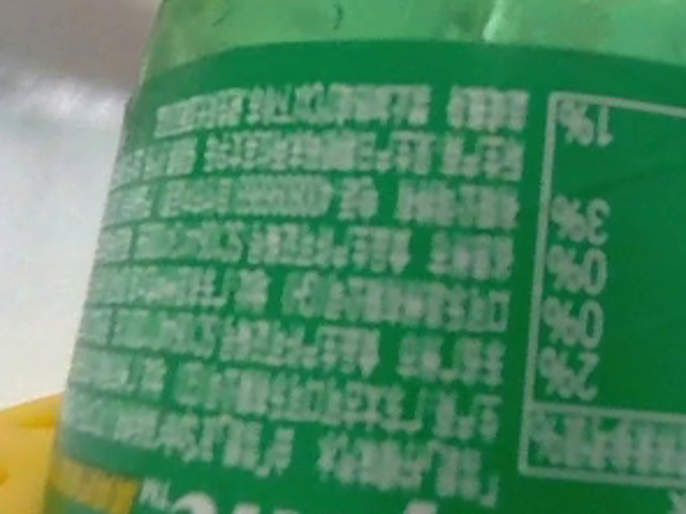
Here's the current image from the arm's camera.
Input: Depth reading at the surface at (84, 172)? Reply in plain English.
Output: 11.4 cm from the camera.
Input: Check which of the surface at (93, 21) and the surface at (133, 390) is farther from the camera. Reply in plain English.
Output: That's the surface at (93, 21).
Input: From the camera's point of view, is the green Sprite bottle at (520, 179) more than 3 cm away?
Output: Yes.
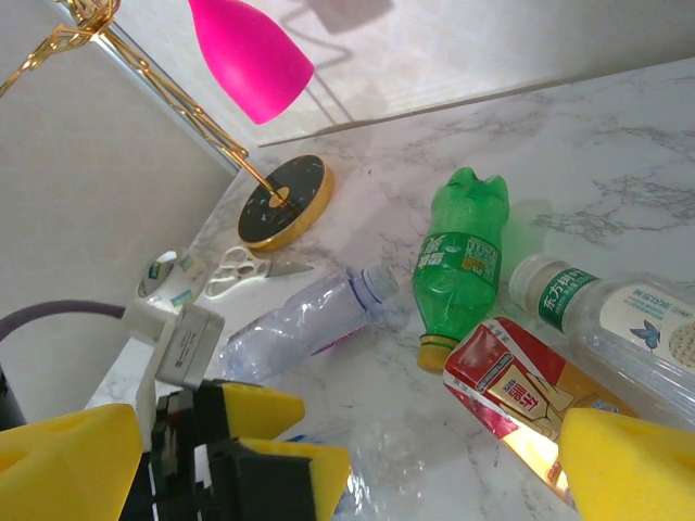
Input: Depth reading at the surface at (305, 122)? Reply in plain English.
Output: 66.2 cm from the camera.
Input: Check which of the surface at (181, 26) and the red-labelled bottle at (520, 397) is farther from the camera. Reply in plain English.
Output: That's the surface at (181, 26).
Input: From the camera's point of view, is the surface at (342, 91) more than 30 cm away?
Output: Yes.
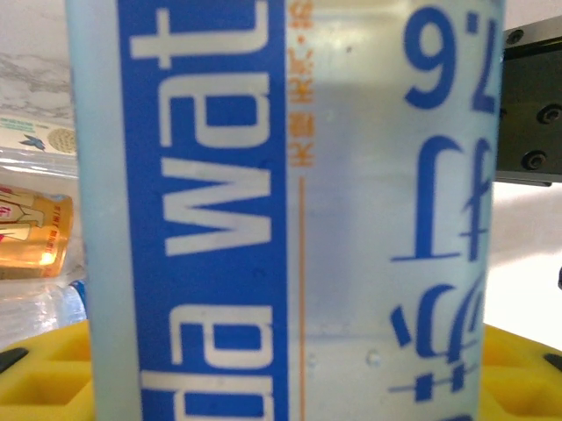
Input: Depth reading at the surface at (412, 327)? Reply in plain English.
Output: 5.3 cm from the camera.
Input: Check which of the surface at (530, 296) and the surface at (401, 276) is farther from the camera. Reply in plain English.
Output: That's the surface at (530, 296).
Input: From the camera's point of view, is the surface at (518, 110) more than 20 cm away?
Output: No.
